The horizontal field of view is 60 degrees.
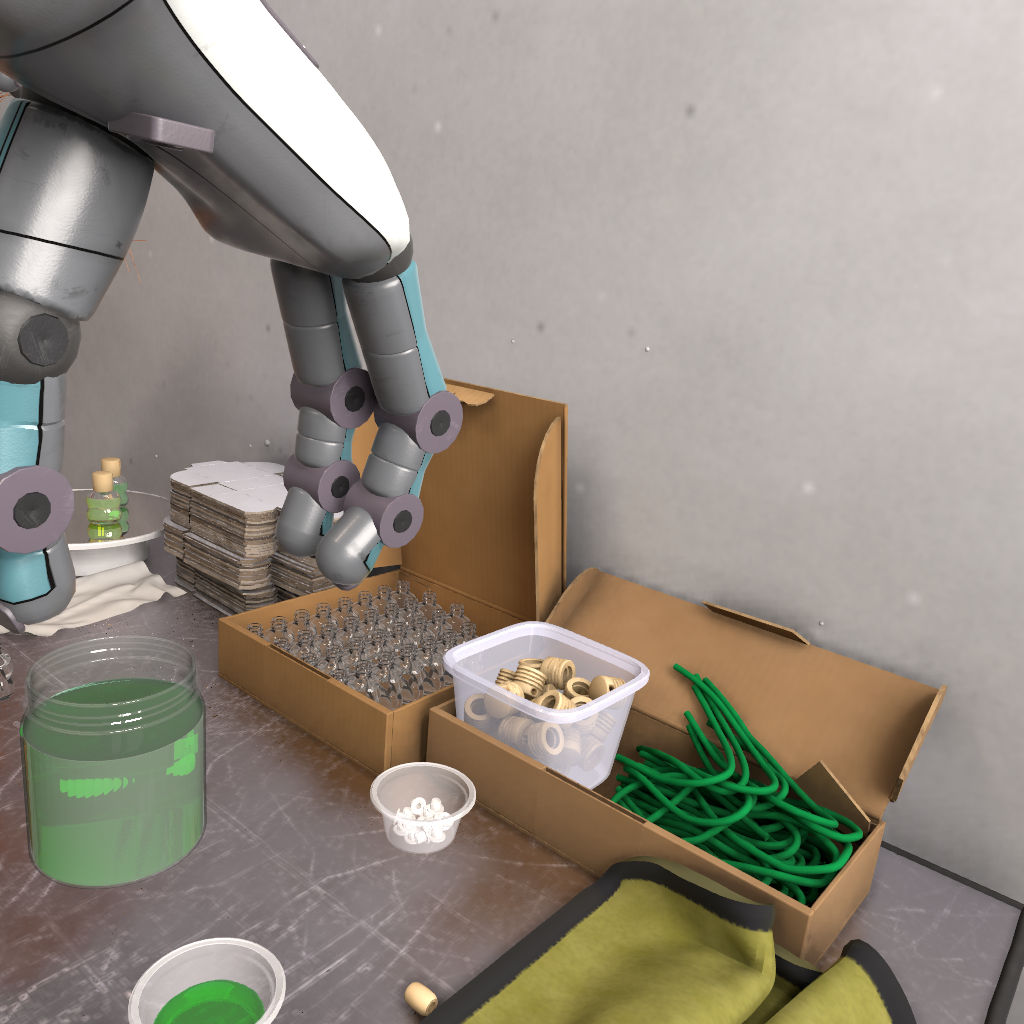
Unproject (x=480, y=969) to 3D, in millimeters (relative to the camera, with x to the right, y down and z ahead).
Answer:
(-16, 231, 445)

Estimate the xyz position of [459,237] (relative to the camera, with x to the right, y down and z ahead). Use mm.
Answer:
(-45, -236, 756)

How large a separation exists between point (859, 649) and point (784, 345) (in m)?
0.212

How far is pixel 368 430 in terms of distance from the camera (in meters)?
0.768

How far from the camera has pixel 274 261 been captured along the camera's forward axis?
275mm

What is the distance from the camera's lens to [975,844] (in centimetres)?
56.8

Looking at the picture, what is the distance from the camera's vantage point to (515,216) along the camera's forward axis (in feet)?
2.349

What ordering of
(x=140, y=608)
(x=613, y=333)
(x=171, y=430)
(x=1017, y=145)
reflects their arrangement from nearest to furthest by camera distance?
(x=1017, y=145), (x=613, y=333), (x=140, y=608), (x=171, y=430)

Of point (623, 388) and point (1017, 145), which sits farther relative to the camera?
point (623, 388)

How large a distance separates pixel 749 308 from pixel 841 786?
1.035 feet

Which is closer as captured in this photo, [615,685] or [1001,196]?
[1001,196]

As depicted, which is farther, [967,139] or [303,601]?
[303,601]

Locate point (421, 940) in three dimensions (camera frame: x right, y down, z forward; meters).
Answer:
(-0.047, 0.224, 0.460)

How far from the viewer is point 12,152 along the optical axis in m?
0.199

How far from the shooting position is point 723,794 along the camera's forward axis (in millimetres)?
518

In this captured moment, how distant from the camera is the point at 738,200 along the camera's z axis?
0.598 meters

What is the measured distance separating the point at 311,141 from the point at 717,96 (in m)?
0.471

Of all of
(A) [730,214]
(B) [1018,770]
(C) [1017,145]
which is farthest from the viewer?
(A) [730,214]

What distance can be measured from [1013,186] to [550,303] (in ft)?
1.081

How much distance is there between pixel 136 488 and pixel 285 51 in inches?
42.47

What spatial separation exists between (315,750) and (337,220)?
0.477 metres

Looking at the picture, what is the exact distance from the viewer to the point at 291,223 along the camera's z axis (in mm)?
220

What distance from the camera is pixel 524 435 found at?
682 mm
